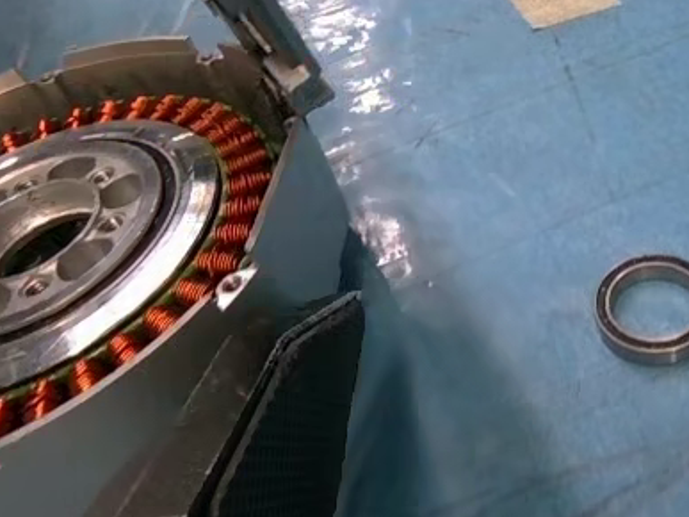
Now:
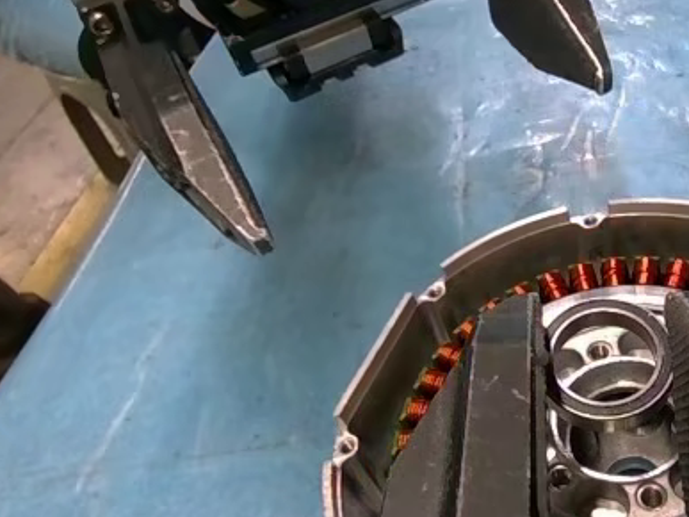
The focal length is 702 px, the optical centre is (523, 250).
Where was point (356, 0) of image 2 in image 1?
out of view
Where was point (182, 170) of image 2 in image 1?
out of view
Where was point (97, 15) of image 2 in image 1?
out of view
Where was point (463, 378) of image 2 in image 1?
on the gripper
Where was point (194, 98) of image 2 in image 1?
out of view
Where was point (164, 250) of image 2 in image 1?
out of view
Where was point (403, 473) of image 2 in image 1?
on the gripper
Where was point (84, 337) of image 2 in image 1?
out of view
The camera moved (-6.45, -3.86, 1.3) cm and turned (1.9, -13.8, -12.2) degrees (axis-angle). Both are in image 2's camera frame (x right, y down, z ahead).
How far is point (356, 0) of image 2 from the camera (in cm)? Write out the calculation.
In image 1: out of view, so can't triangulate
Depth by eye ≈ 18.1 cm
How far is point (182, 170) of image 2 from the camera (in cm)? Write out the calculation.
In image 1: out of view, so can't triangulate
Depth by eye ≈ 13.5 cm
